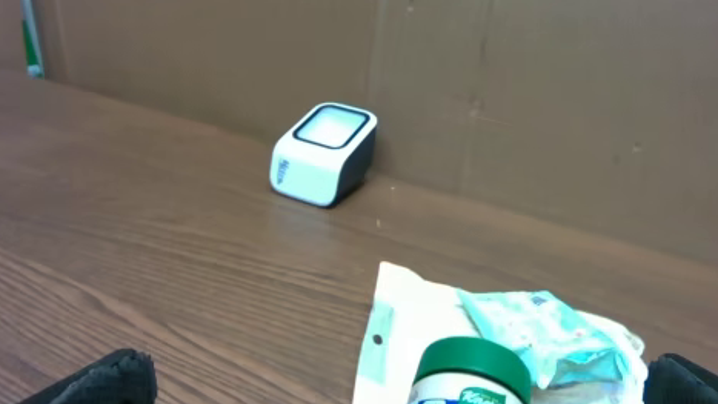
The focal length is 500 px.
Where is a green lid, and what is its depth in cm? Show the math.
Position in the image: (460, 355)
Edges: (423, 354), (529, 380)
Span in pixels = √((529 − 423)² + (380 − 354)²) = 109 px
Real span ≈ 6.0 cm
Distance from the camera = focal length × real span / span in pixels = 500 × 6.0 / 109 = 27.5 cm
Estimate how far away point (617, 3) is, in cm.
51.3
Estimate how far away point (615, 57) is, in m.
0.531
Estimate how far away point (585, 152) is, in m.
0.580
